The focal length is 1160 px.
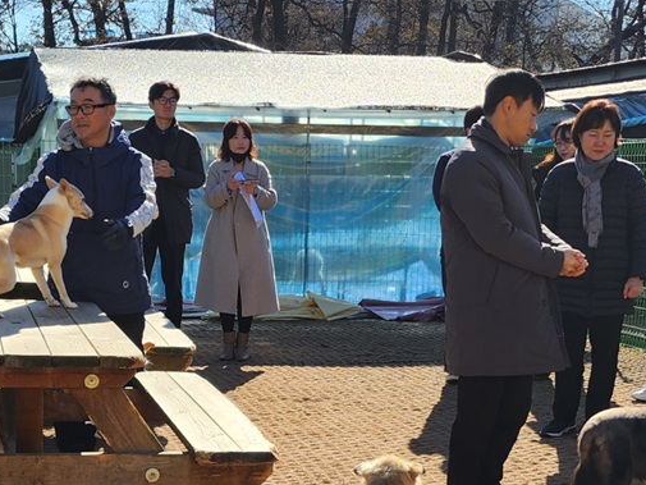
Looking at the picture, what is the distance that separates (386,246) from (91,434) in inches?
307

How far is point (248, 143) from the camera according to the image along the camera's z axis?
10185 mm

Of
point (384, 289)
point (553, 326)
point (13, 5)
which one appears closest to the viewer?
point (553, 326)

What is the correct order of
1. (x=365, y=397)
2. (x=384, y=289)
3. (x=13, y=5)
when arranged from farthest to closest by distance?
(x=13, y=5) → (x=384, y=289) → (x=365, y=397)

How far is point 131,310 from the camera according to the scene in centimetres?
594

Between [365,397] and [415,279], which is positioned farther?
[415,279]

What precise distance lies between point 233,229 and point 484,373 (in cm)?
574

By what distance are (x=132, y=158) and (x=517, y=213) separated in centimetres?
207

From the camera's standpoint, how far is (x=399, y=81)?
14475 mm

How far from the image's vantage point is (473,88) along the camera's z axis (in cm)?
1414

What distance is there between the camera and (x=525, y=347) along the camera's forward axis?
4.85 m

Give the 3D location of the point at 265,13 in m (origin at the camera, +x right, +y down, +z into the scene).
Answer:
(-1.50, -5.98, 30.91)

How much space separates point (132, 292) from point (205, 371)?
12.1 ft

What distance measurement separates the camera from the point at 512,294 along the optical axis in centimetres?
485

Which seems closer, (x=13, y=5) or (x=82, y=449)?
(x=82, y=449)

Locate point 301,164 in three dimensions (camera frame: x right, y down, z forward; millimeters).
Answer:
(-240, -869, 13119)

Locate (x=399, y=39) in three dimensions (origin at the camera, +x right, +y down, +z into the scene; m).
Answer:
(2.03, -5.31, 30.74)

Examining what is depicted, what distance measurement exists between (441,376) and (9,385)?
5.75 meters

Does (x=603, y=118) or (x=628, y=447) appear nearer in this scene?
(x=628, y=447)

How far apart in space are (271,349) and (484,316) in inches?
240

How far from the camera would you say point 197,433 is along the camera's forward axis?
4558mm

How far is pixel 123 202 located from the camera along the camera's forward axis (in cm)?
584

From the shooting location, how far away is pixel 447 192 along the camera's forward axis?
4812 mm
